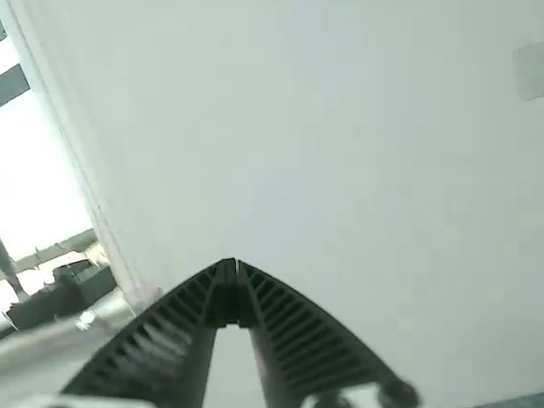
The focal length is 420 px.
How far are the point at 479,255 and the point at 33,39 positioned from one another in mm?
627

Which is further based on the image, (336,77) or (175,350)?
(336,77)

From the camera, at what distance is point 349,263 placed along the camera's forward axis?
0.571 m

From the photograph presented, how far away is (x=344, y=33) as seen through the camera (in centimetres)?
52.5

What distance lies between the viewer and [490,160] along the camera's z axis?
53.5 centimetres

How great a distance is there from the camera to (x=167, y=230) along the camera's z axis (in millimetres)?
582

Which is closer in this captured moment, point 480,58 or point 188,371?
point 188,371

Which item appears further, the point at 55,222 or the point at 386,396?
the point at 55,222

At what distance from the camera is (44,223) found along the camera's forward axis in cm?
252.2

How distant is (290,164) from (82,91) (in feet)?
0.943

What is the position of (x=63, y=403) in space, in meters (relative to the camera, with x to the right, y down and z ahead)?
(-0.035, 0.034, 0.071)

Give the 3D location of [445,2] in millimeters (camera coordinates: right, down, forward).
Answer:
(208, -243, 512)

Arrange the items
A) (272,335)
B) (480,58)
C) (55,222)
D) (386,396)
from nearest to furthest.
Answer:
(386,396) → (272,335) → (480,58) → (55,222)

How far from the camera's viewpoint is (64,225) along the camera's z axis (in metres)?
2.512

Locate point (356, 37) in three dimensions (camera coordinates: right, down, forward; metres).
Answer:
(0.104, -0.206, 0.525)

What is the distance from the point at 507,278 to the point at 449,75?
267 mm

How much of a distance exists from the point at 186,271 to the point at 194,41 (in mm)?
309

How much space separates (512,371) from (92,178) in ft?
1.973

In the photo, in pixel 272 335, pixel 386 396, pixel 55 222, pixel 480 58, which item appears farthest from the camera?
pixel 55 222

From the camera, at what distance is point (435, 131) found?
53.5cm

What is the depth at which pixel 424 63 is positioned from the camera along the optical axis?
0.524 metres

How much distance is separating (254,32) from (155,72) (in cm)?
13.7

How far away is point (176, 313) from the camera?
104mm
